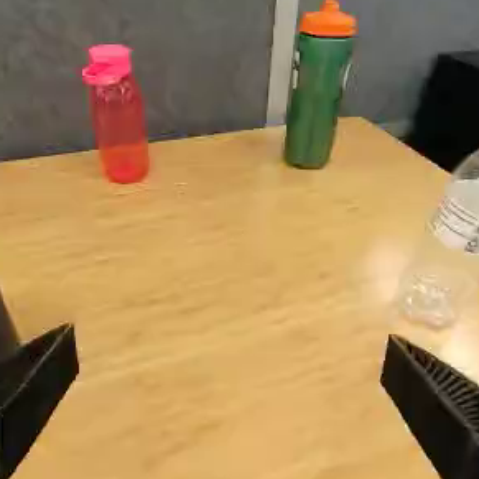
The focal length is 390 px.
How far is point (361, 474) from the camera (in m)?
0.279
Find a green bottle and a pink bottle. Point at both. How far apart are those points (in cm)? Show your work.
Green bottle: at (321, 50), depth ≈ 50.0 cm
Pink bottle: at (117, 107), depth ≈ 48.0 cm
Offset in the image plane ≈ 26.7 cm
Depth offset = 50.0 - 48.0 = 2.0 cm
Distance = sqrt(offset in the image plane^2 + depth offset^2) = sqrt(26.7^2 + 2.0^2) = 26.8 cm
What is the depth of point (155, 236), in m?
0.481
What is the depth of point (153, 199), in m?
0.537
